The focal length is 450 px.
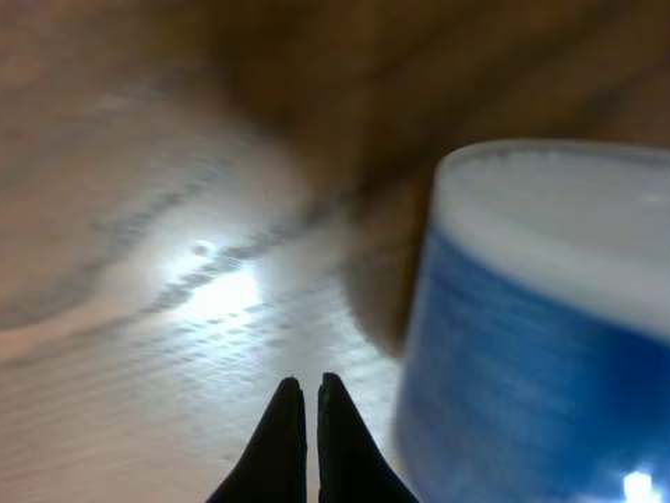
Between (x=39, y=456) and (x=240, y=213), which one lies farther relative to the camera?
(x=39, y=456)

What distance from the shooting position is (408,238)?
0.414 ft

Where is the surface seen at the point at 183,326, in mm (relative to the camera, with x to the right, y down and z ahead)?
(-46, 22, 133)

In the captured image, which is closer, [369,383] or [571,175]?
[571,175]

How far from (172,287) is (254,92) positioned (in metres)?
0.059

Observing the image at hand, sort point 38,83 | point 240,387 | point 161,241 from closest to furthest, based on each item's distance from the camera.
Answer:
point 38,83 < point 161,241 < point 240,387

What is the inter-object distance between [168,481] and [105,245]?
0.100 meters

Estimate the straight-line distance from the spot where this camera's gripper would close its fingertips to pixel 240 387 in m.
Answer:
0.058

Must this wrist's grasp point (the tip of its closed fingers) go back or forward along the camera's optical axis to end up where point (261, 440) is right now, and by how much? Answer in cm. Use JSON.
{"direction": "back", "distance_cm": 2.9}

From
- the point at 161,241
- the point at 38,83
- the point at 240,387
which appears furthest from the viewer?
the point at 240,387

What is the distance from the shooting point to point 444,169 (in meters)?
0.117

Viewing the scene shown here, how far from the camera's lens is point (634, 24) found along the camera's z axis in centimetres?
10.6

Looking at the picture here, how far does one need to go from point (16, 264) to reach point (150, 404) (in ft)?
0.201

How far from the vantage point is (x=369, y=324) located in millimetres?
139

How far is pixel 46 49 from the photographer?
0.094m

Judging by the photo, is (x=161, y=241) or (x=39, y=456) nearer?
(x=161, y=241)

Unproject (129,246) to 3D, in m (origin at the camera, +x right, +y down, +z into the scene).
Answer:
(-0.056, -0.001, 0.119)

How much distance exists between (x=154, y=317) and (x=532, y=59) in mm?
120

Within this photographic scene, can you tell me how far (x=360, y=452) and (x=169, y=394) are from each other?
0.102 meters

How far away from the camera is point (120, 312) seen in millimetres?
128

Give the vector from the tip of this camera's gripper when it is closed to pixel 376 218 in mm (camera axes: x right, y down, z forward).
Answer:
(18, -43, 28)

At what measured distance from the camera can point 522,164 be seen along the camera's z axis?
11.8 centimetres

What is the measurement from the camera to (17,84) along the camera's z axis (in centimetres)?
9.7

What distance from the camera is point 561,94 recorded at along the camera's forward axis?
0.112m

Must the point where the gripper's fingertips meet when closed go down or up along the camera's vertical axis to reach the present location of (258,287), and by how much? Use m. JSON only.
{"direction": "up", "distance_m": 0.024}

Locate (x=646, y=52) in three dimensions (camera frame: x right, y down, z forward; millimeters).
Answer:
(72, -46, 109)

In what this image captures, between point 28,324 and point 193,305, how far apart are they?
1.96 inches
